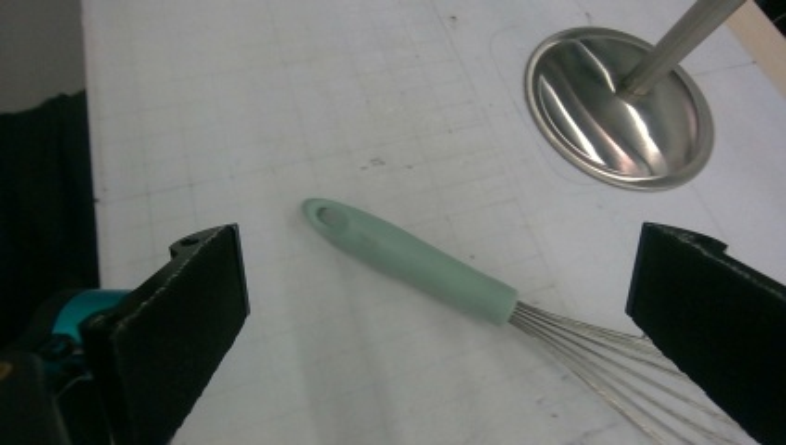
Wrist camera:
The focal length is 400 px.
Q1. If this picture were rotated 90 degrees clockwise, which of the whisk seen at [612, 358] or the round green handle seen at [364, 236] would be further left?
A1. the whisk

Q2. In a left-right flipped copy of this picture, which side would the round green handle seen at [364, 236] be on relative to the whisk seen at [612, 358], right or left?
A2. right

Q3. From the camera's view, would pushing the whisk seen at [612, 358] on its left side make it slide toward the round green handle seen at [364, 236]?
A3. no

